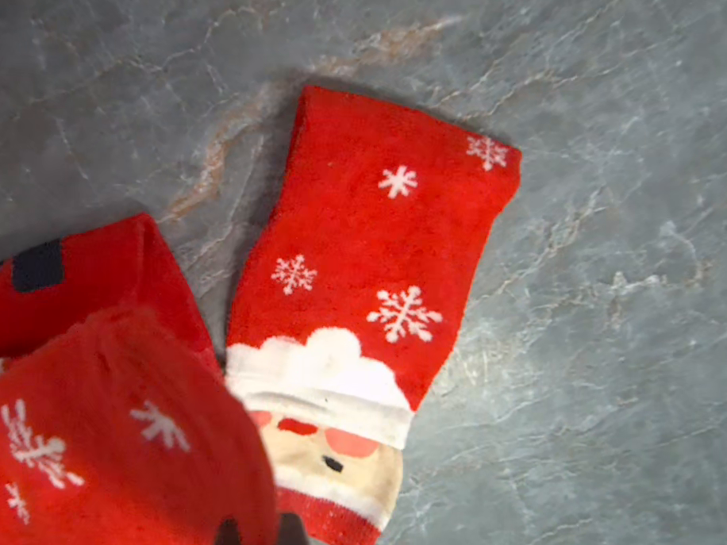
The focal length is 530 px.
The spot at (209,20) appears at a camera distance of 17.5 cm.
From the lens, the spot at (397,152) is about 19.3 cm away.
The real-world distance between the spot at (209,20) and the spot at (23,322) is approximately 11.8 cm.
